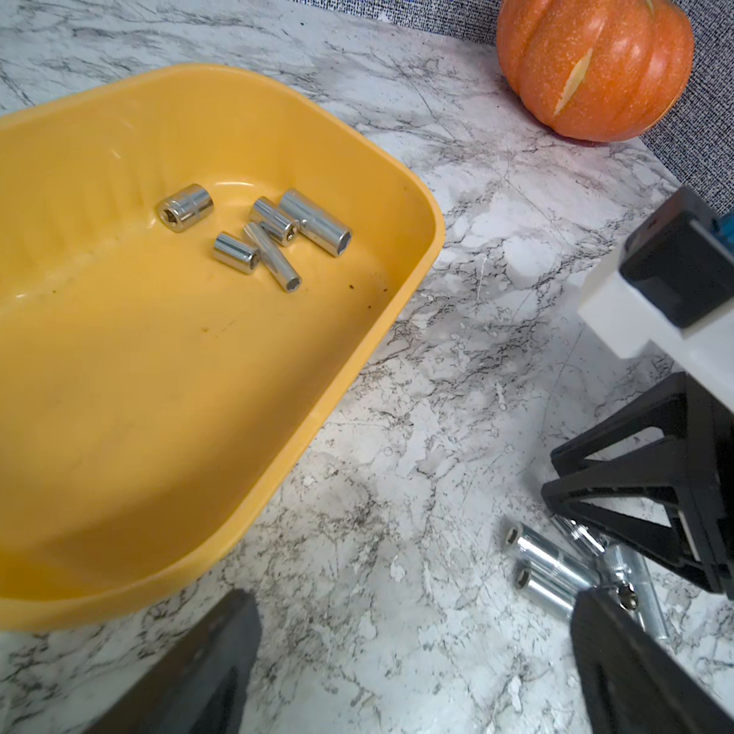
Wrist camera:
fingertips to the slim socket located at [275, 261] = left by 7 cm / up by 4 cm / forward by 17 cm
the chrome socket located at [185, 207] sideways correction = left by 12 cm
the chrome socket located at [185, 207] forward separation from the jaw tips along the tool axis = 17 cm
